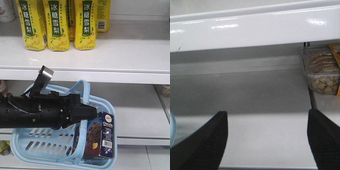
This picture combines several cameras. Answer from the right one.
**I'm aiming for the snack tray near <338, 70>: left or right from here?**
From what I can see, right.

**how much further does the gripper need to advance to be level with the snack tray near <338, 70>
A rough figure will do.**
Still 29 cm.

